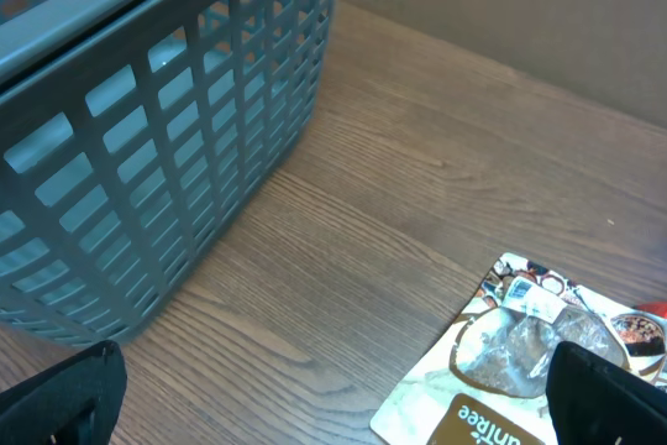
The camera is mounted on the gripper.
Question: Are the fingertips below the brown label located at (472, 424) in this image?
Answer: no

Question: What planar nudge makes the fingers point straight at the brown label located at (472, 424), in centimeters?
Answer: right: 10.6 centimeters / down: 19.0 centimeters

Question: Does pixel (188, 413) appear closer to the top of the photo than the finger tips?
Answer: no

